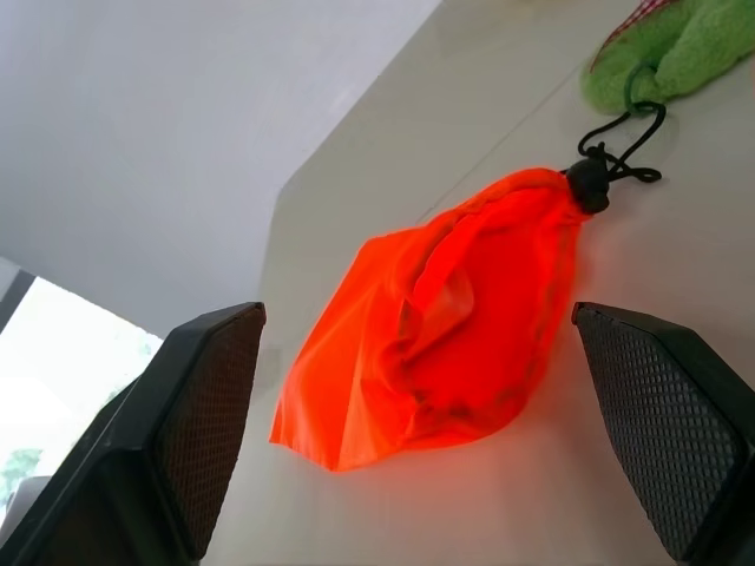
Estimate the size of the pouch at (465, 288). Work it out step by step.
Real span ≈ 14.2 cm
Edge pixels: (358, 469), (538, 168)
Apparent span = √((538 − 358)² + (469 − 168)²) = 351 px
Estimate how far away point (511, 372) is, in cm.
16.6
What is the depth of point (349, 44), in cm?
69.5
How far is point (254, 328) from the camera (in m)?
0.096
